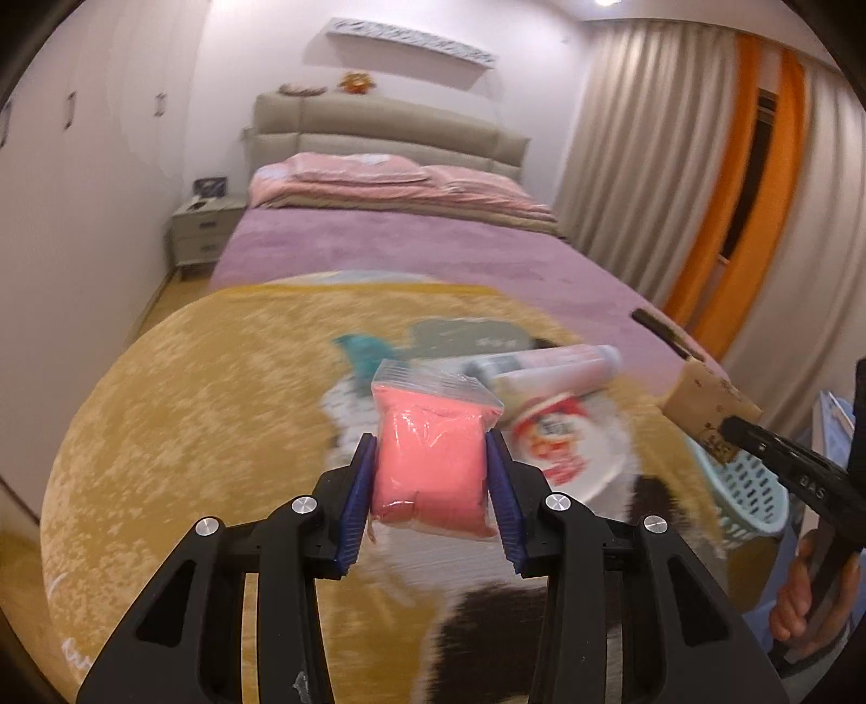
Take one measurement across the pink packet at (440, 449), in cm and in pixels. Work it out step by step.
True span ≈ 3.6 cm
Edges: (378, 445), (485, 452)
Span in pixels = √((485 − 378)² + (452 − 445)²) = 107 px
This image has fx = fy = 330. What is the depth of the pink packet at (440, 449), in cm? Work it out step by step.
Distance = focal length × true span / span in pixels = 330 × 3.6 / 107 = 11.1 cm
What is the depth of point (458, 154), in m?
1.930
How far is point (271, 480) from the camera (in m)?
0.177
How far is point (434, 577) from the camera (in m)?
0.154
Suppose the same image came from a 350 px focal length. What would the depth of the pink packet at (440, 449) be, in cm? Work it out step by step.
Distance = focal length × true span / span in pixels = 350 × 3.6 / 107 = 11.8 cm
